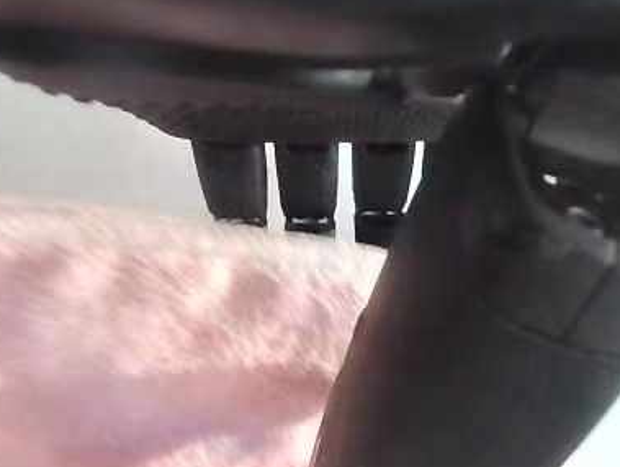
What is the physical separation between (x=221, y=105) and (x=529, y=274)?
0.168 ft

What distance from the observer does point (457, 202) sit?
0.060m

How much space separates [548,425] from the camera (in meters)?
0.062

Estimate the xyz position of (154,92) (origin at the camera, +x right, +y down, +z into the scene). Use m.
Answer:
(-0.022, -0.020, 0.075)

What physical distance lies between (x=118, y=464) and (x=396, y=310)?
107mm

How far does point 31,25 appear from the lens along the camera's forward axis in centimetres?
6.7

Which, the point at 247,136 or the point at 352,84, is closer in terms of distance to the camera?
the point at 352,84

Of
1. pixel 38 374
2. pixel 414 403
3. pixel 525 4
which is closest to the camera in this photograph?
pixel 525 4

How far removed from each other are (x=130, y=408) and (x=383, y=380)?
90mm

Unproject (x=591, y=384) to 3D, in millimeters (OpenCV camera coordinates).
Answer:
(36, 19, 58)

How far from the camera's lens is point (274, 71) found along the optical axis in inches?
2.61

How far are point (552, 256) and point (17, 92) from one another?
0.251 metres

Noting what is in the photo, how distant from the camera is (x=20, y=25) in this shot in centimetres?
6.7

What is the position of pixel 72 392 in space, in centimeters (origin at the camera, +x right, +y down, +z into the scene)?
(-6.3, 4.3, 13.9)

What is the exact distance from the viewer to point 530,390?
0.061 meters

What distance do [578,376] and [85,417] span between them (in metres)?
0.128

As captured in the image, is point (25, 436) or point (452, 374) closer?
point (452, 374)

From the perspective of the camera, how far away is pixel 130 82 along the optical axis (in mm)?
73

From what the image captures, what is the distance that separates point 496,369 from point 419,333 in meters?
0.011

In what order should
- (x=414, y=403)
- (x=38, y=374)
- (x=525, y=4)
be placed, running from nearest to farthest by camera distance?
(x=525, y=4), (x=414, y=403), (x=38, y=374)

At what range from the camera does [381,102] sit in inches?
2.66

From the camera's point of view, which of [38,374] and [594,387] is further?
[38,374]

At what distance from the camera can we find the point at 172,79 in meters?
0.071
